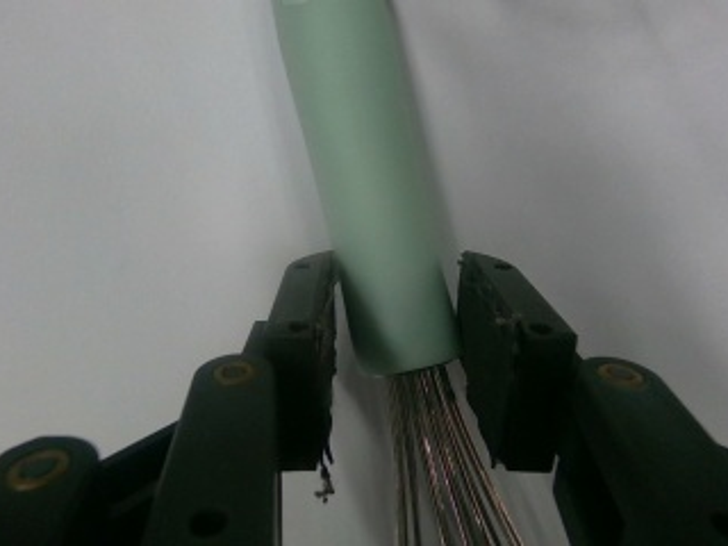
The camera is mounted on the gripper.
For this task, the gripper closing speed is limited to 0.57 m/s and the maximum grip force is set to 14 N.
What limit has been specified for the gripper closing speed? 0.57 m/s
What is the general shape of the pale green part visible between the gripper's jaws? Long, rounded and roughly cylindrical
please estimate depth for the spot at pixel (183, 356)
Report lengths in centimetres. Answer in JSON. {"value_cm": 12.2}
which one closer to camera, the green handle at (371, 171) or the spot at pixel (583, 119)? Answer in JSON. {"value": "green handle at (371, 171)"}
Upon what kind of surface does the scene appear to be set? A plain, whitish surface
Which would the camera see as farther away: the spot at pixel (710, 201) or the spot at pixel (412, 333)? Answer in JSON. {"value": "spot at pixel (710, 201)"}
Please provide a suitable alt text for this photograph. A dark robotic gripper is positioned around a pale green handle from which several thin metal wires extend.
